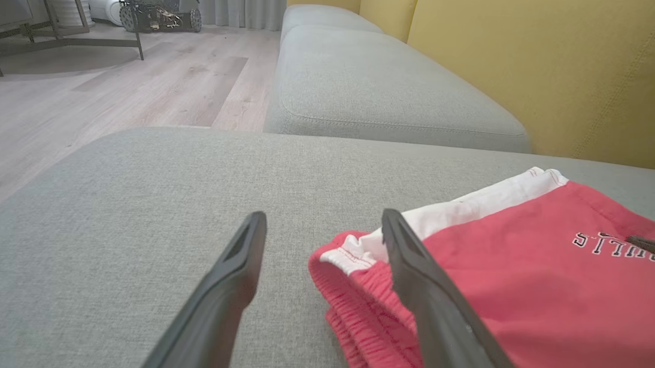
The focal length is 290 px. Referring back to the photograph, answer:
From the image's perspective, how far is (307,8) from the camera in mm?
2137

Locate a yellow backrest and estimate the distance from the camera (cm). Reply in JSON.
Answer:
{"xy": [537, 49], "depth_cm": 67.1}

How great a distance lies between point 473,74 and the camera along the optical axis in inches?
35.28

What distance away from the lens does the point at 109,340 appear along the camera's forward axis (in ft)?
0.485

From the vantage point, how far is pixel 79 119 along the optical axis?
3.644 feet

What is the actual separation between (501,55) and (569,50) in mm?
210

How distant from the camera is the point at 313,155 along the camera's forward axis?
1.111 feet

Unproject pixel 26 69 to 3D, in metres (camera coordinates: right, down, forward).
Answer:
(-1.644, -0.632, 1.501)

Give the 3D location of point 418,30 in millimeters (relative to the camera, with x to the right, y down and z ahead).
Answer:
(411, -697, 1341)

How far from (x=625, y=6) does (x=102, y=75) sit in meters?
2.048

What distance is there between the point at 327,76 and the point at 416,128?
0.237 m

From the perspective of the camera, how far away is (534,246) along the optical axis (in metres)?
0.219

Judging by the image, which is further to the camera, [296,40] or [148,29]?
[148,29]

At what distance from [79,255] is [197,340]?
19.5cm

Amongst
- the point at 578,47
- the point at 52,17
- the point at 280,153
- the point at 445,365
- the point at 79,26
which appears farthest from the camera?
the point at 79,26

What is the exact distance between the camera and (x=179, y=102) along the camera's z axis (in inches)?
53.46

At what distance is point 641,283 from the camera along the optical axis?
186 mm

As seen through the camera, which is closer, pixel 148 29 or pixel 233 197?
pixel 233 197
